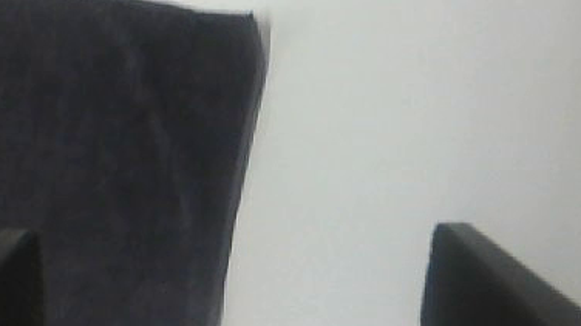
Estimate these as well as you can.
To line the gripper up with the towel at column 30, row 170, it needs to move 10.9cm to the left.
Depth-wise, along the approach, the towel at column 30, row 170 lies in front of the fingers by 30.3cm.
